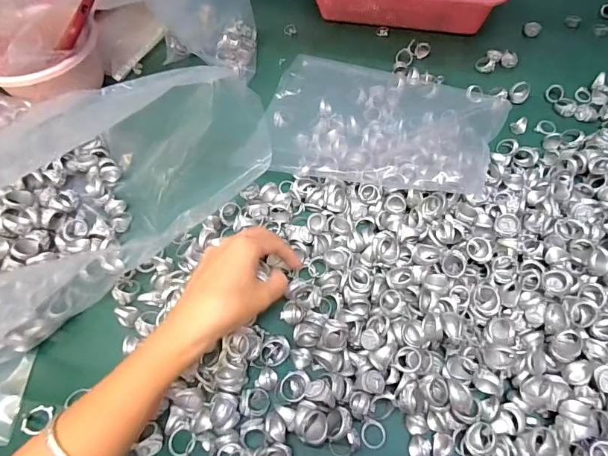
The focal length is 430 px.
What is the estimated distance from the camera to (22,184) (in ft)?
1.640

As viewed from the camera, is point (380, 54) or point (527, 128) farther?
point (380, 54)

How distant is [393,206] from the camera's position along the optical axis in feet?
1.510

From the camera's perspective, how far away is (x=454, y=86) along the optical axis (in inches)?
22.42

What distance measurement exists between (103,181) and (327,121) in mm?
283

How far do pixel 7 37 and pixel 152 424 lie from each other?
510mm

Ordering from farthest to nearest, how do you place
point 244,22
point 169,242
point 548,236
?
point 244,22
point 169,242
point 548,236

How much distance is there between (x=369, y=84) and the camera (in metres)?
0.566

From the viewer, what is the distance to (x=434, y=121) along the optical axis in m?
0.530

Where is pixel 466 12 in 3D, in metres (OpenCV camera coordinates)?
(0.238, -0.316, 0.588)

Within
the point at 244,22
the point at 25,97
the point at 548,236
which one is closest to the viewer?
the point at 548,236

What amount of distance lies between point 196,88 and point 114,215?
183mm

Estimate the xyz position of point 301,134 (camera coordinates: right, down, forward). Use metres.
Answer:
(-0.002, -0.120, 0.536)

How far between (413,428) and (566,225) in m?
0.258

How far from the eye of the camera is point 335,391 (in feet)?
1.253

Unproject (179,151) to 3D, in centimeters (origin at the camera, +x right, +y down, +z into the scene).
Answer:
(-13.6, -8.5, 47.7)

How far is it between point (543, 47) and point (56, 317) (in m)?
0.723

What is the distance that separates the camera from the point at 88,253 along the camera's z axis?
46.8 cm

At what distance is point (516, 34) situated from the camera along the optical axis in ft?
2.030

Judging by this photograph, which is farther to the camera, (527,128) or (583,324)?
(527,128)

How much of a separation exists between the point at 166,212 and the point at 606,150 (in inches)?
20.57

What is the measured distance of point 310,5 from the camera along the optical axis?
691 millimetres
